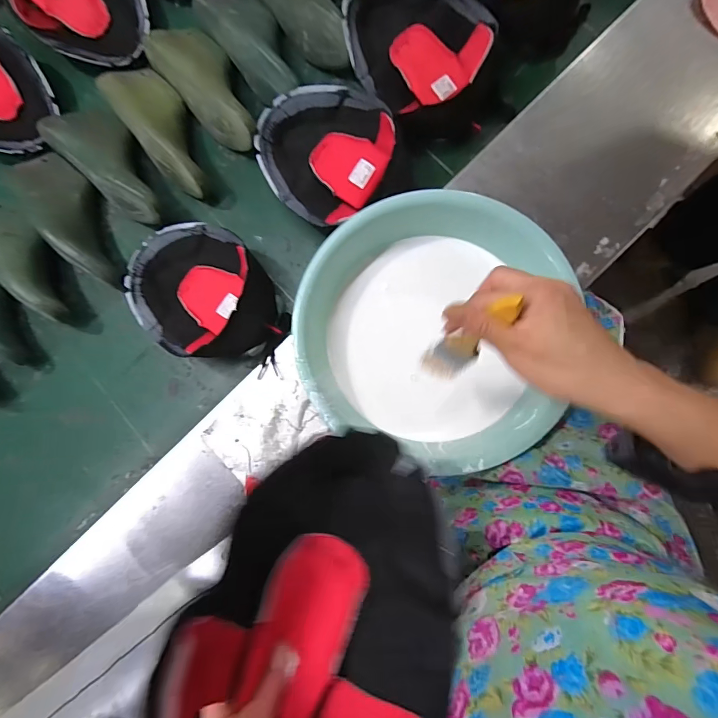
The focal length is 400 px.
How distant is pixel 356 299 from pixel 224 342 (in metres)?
0.183

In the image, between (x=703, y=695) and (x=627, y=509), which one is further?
(x=627, y=509)

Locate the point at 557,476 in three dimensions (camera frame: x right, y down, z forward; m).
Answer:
(0.198, 0.117, 0.397)

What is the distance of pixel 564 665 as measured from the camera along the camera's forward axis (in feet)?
0.621

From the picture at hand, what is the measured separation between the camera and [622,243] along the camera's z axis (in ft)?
1.785

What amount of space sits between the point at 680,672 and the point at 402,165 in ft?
1.791

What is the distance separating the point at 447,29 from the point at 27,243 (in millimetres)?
693

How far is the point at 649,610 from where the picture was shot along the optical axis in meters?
0.190

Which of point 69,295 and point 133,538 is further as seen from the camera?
point 69,295

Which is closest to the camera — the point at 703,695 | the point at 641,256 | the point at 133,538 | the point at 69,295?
the point at 703,695

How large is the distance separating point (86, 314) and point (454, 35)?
2.245ft

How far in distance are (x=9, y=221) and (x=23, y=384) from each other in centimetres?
24.9

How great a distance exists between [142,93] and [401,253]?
45.4cm

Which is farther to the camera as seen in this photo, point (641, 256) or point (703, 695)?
point (641, 256)

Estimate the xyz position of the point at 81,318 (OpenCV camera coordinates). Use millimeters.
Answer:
(-423, -61, 609)

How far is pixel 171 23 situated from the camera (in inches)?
26.47

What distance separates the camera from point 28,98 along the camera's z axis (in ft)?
2.125

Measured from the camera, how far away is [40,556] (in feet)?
1.920

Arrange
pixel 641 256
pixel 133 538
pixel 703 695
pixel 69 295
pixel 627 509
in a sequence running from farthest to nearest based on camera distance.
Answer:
pixel 641 256 > pixel 69 295 > pixel 133 538 > pixel 627 509 > pixel 703 695

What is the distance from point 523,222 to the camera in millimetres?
437

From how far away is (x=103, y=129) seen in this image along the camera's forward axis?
0.585 m

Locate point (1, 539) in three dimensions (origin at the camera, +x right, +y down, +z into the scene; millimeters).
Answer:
(-540, 274, 603)

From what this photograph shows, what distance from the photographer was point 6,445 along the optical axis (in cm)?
62.2
